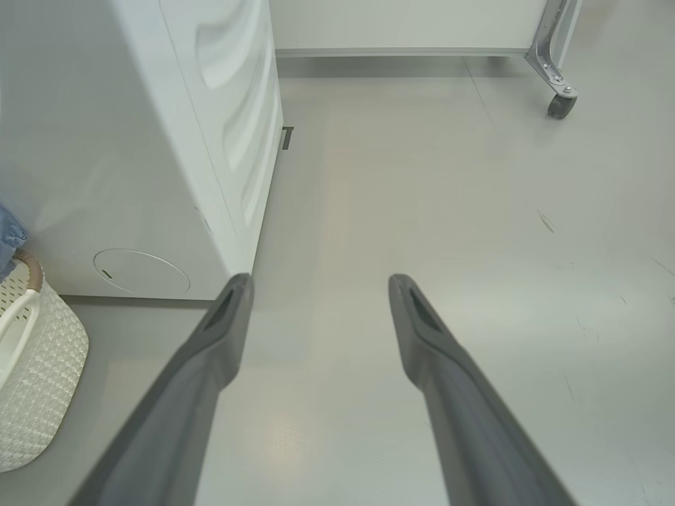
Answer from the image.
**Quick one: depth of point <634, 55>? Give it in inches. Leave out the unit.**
42.3

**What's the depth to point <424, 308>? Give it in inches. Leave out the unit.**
4.3

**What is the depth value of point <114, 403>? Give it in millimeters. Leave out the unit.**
404

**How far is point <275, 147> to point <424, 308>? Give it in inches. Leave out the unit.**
26.8

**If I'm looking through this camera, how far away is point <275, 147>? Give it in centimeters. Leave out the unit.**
72.9

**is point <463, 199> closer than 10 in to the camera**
no

